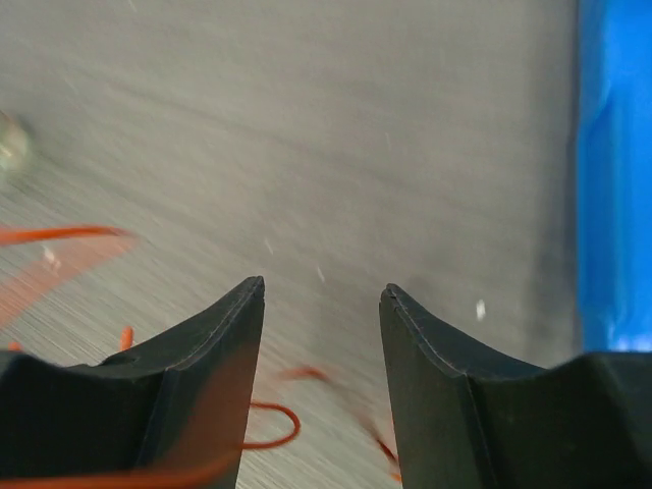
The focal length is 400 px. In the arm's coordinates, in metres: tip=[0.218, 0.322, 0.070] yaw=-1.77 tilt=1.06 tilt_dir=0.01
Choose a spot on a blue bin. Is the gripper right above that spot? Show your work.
Blue bin: at (614, 131)
Where the gripper would land: (360, 295)
Offset right in the picture ≈ 0.100 m
Offset up in the picture ≈ 0.052 m
Picture right, in the arm's axes = (cos(yaw), sin(yaw)) = (cos(-1.77), sin(-1.77)) = (-0.198, -0.980)
Picture up, in the arm's axes = (-sin(yaw), cos(yaw)) = (0.980, -0.198)
Move = offset right * picture right + offset up * picture up = 0.100 * (-0.198, -0.980) + 0.052 * (0.980, -0.198) = (0.031, -0.108) m
Goal = tip + move = (0.218, 0.322) + (0.031, -0.108) = (0.249, 0.214) m
Distance to move = sqrt(0.031^2 + (-0.108)^2) = 0.112 m
Lined up (within 0.02 m)? 0.112 >= 0.02, so no
